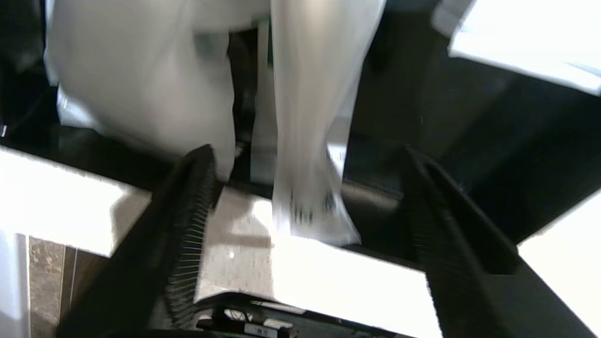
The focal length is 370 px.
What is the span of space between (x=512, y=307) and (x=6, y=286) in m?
0.830

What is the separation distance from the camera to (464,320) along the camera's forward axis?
0.086 metres

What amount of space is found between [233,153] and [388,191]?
0.278 feet

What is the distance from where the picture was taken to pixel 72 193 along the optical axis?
0.195 meters

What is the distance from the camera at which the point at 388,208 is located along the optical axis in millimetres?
185

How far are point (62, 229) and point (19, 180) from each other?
0.130 feet

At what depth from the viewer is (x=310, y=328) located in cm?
42.6

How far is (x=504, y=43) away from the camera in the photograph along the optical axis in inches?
5.00

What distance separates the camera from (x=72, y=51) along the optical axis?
0.121 meters

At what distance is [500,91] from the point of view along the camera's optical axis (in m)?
0.154

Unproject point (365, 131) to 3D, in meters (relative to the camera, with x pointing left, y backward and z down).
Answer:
(-0.030, -0.171, -0.017)

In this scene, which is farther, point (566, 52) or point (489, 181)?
point (489, 181)

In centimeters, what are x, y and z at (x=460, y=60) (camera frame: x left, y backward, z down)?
(-6.2, -14.8, -4.3)

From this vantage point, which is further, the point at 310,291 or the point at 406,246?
the point at 310,291

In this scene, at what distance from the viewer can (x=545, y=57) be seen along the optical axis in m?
0.130

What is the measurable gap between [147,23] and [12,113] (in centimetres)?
5.7

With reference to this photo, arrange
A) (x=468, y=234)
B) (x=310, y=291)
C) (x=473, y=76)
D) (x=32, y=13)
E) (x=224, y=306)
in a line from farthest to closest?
1. (x=224, y=306)
2. (x=310, y=291)
3. (x=473, y=76)
4. (x=32, y=13)
5. (x=468, y=234)

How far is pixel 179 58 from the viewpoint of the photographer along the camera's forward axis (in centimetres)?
12.1

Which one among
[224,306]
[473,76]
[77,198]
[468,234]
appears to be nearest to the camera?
[468,234]

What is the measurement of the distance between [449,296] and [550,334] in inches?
0.97

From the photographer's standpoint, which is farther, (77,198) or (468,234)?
(77,198)

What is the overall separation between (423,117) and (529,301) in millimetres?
101

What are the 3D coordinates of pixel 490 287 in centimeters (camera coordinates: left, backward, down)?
(-4.0, -8.0, 2.5)
